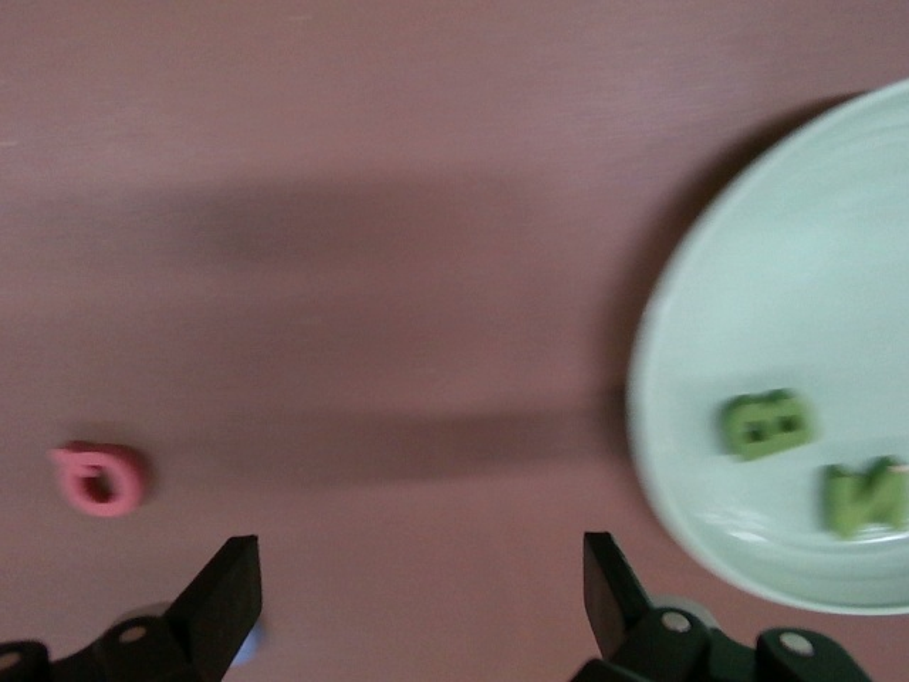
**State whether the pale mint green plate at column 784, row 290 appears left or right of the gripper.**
Relative to my fingers, the pale mint green plate at column 784, row 290 is on my right.

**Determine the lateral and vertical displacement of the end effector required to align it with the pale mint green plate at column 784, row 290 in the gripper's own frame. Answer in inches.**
The alignment correction needed for the pale mint green plate at column 784, row 290 in the gripper's frame is 5.2 inches right and 2.9 inches up.

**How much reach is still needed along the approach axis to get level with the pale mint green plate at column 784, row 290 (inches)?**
Only counting the approach direction, the pale mint green plate at column 784, row 290 is forward of the fingertip plane by 1.7 inches.

